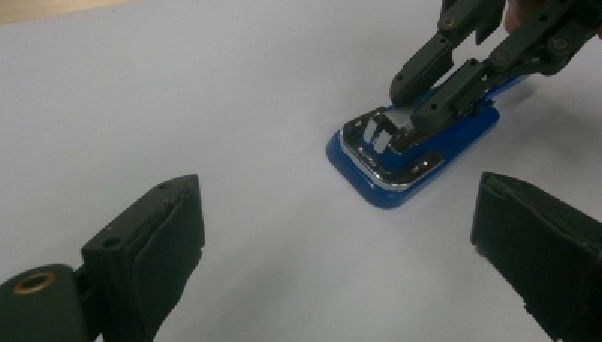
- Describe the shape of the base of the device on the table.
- Roughly rectangular with rounded corners
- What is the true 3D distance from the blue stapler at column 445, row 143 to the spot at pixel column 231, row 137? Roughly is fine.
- 0.13 meters.
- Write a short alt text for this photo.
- Dark mechanical fingers reach over a blue device with shiny metal parts on a pale surface.
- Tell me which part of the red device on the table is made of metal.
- The device is blue, not red; it has metal on top.
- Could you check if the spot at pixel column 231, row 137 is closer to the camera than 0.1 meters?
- Nope.
